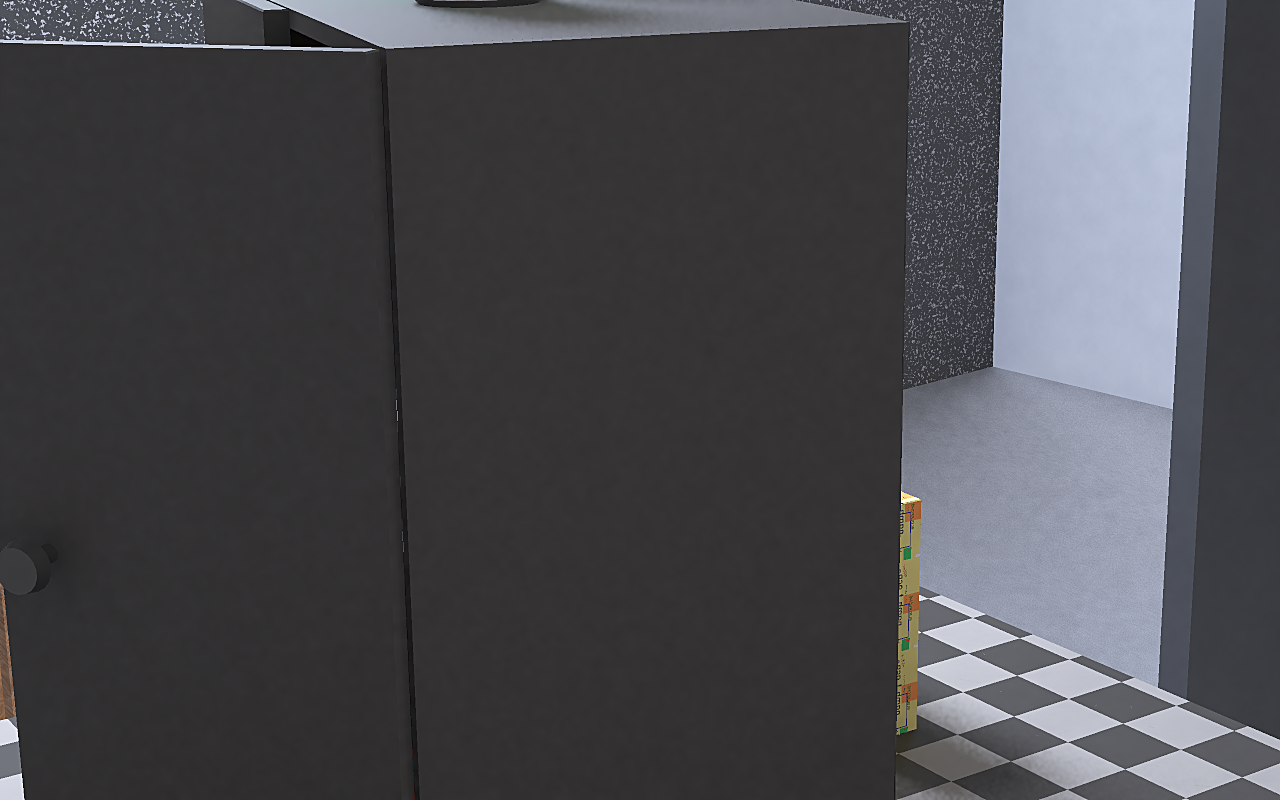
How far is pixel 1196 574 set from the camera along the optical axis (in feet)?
8.057

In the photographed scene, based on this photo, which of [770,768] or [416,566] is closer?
[416,566]

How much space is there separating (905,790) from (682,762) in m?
0.318

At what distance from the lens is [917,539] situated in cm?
141.2

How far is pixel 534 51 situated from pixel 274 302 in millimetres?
165

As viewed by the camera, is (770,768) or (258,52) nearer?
(258,52)

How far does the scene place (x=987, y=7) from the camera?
4646 mm

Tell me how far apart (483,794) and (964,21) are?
12.379 feet

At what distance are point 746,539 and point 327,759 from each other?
0.231 meters

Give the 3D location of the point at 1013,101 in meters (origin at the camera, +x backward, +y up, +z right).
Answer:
(-4.707, 0.653, 0.817)

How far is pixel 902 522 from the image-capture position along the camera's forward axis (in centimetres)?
140.2

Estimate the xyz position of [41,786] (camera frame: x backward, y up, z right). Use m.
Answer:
(-1.104, -0.198, -0.307)

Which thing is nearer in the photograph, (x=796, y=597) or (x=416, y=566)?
(x=416, y=566)

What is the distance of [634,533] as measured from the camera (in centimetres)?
104.5

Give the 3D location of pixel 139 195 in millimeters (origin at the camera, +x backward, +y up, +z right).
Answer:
(-995, 95, -231)

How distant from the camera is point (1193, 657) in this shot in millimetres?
2485

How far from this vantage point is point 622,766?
107.5cm

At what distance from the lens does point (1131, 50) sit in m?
4.443

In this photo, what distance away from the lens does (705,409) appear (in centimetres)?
104.2

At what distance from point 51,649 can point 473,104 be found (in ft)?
1.174

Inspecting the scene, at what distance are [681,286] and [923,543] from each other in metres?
2.765
